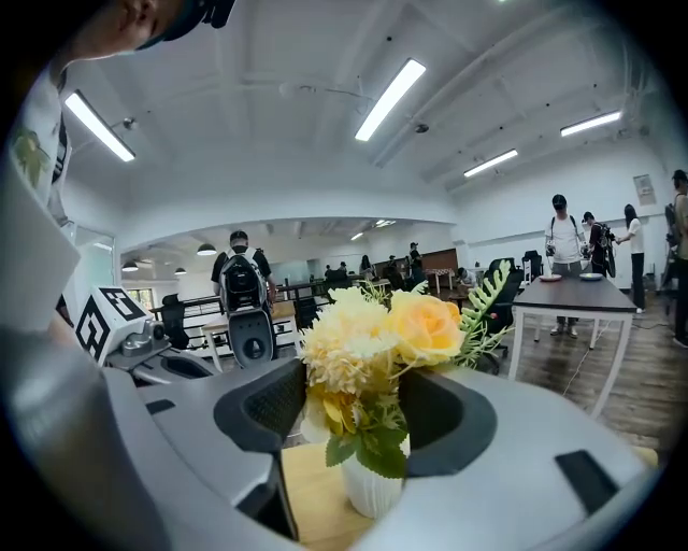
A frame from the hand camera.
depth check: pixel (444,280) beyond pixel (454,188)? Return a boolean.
True
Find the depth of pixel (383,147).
305 cm
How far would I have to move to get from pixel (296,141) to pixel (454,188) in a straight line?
490 cm
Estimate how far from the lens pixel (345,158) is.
330 cm
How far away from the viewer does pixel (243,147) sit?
246 cm
